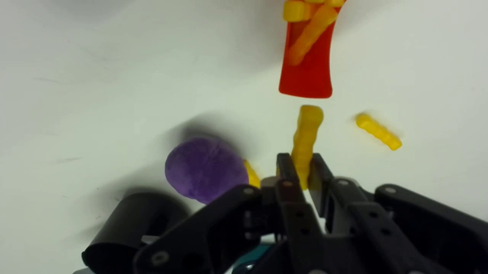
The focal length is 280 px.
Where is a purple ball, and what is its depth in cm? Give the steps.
Position in the image: (206, 170)
Endpoints: (171, 185), (235, 153)
Size in pixels = sqrt((235 - 171)^2 + (185 - 153)^2) = 72 px
True size ≈ 7.1 cm
Distance from the camera = focal length * true size / size in pixels = 280 * 7.1 / 72 = 27.6 cm
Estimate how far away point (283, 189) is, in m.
0.12
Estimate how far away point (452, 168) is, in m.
0.31
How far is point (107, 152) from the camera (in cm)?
33.5
